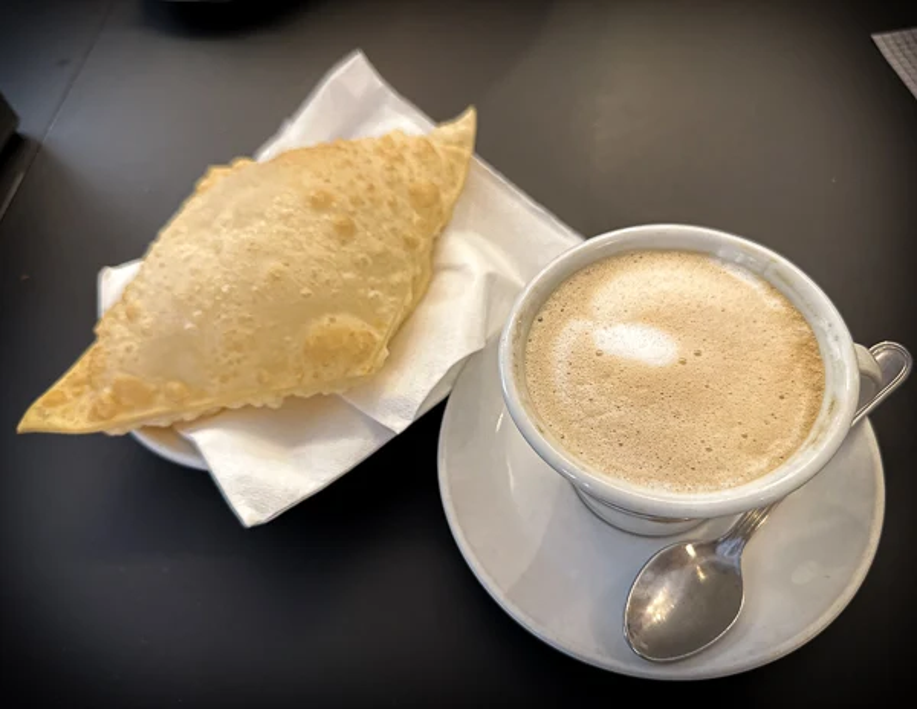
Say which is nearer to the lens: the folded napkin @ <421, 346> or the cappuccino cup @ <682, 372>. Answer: The cappuccino cup.
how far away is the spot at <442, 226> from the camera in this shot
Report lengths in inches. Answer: 16.4 inches.
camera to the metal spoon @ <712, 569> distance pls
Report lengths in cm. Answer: 33.0 centimeters.
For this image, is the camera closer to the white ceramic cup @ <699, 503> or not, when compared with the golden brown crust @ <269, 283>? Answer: Yes.
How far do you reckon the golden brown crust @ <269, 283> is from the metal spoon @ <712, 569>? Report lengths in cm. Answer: 17.9 centimeters.
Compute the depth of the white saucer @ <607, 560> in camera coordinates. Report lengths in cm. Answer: 33.8 centimeters.
